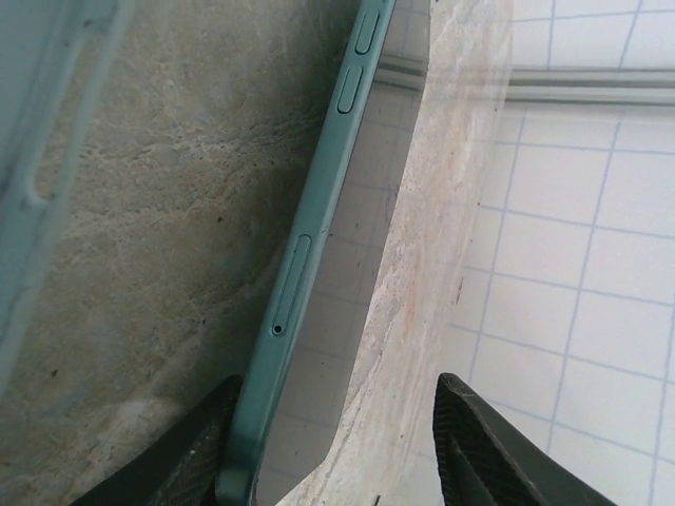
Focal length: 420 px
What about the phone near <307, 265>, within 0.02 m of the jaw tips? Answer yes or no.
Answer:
No
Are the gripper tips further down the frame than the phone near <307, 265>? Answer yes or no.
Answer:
Yes
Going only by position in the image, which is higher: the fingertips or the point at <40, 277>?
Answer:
The point at <40, 277>
